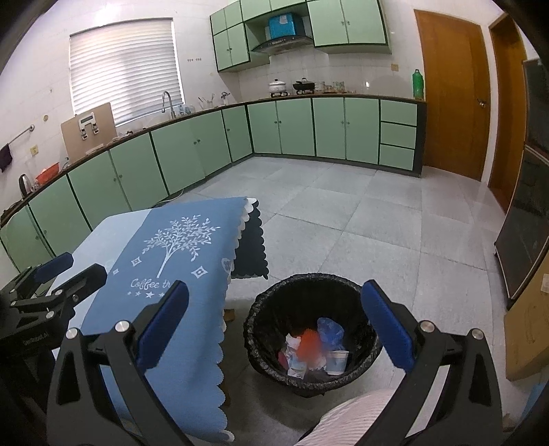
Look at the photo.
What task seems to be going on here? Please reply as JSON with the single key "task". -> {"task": "handling rubbish in a bin"}
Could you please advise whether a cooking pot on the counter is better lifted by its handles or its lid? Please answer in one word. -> Handles
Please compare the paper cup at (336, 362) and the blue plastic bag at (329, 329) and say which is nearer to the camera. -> The paper cup
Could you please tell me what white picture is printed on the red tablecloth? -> The tablecloth is actually blue, and it has a white tree printed on it.
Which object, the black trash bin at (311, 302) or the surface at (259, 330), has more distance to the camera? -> The black trash bin at (311, 302)
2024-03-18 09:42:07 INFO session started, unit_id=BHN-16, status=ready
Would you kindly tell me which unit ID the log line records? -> The log line records the unit ID BHN-16.
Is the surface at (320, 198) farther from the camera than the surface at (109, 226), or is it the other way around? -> The surface at (320, 198)
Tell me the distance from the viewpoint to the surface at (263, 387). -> 55.6 cm
